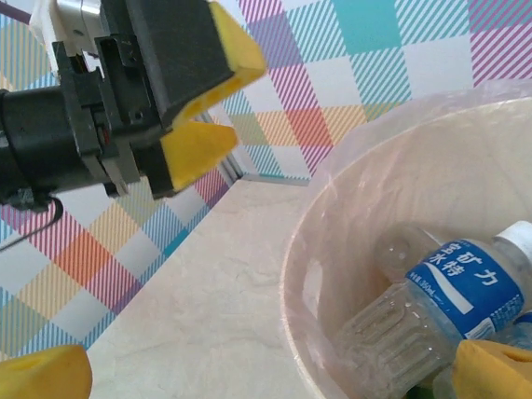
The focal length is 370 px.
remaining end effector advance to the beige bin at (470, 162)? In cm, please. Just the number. 22.6
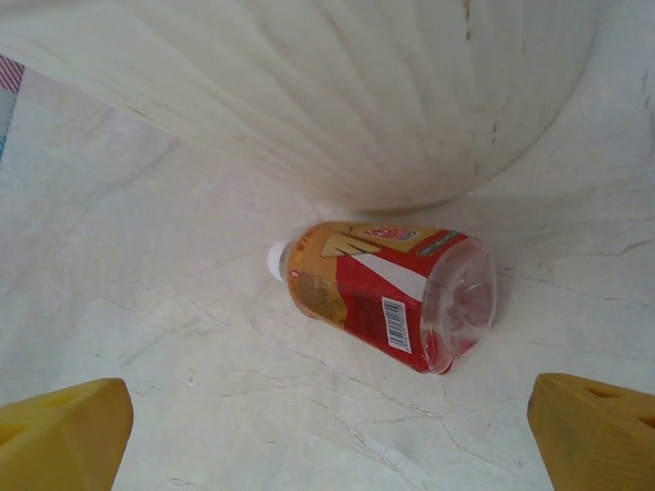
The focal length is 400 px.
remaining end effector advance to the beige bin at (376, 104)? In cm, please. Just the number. 6.6
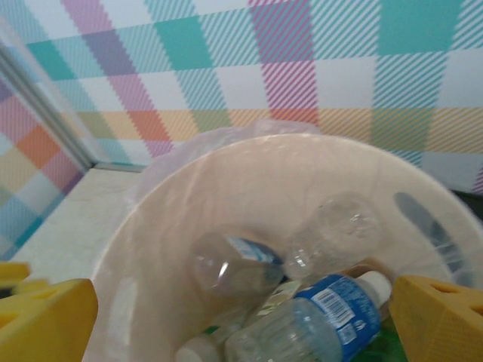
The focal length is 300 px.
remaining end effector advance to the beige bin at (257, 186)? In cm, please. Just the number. 21.8
